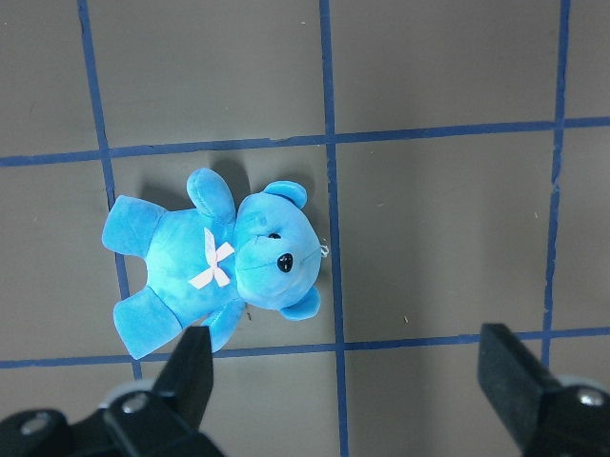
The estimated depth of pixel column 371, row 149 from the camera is 46.3cm.
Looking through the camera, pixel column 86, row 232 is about 47.5cm away.
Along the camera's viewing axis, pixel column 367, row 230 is 47.5cm out.
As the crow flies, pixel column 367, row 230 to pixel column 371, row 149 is 8.7cm.
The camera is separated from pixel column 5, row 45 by 44.8cm.
